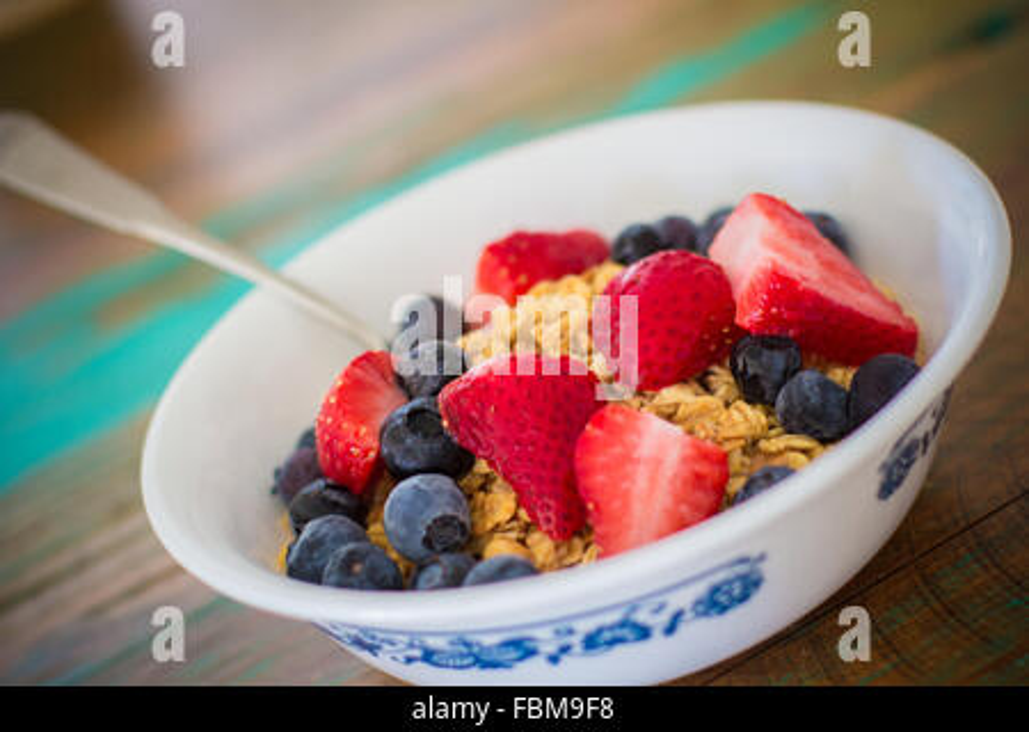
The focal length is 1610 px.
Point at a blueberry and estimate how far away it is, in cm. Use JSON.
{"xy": [421, 442], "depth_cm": 27.6}
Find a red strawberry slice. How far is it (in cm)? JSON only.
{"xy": [806, 287], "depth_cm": 27.6}
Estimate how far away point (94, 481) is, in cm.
37.0
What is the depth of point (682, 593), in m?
0.236
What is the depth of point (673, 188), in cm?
34.5
